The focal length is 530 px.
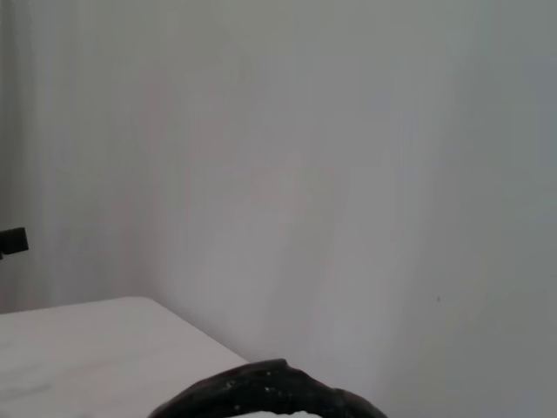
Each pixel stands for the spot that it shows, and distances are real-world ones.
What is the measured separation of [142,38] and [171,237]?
11.34 inches

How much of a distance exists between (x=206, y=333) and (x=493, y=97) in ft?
1.497

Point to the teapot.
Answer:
[261,396]

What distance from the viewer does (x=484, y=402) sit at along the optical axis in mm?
416

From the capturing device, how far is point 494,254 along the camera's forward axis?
0.403 metres

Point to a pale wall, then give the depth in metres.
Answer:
(348, 174), 0.499 metres

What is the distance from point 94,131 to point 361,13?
0.573 meters

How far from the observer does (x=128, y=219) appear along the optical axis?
2.708ft

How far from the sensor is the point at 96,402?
504 mm

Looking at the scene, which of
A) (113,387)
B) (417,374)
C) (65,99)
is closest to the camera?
(417,374)

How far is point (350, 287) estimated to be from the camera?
0.505 meters

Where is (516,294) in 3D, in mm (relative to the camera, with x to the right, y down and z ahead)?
(172, 63, 394)

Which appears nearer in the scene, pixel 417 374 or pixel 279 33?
pixel 417 374

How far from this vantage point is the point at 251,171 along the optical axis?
1.973 ft

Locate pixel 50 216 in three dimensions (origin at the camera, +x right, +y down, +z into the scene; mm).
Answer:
(-470, 12, 1066)

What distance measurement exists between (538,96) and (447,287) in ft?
0.529

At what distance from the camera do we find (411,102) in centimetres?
44.6

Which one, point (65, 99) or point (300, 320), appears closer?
point (300, 320)

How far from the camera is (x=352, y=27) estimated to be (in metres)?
0.486
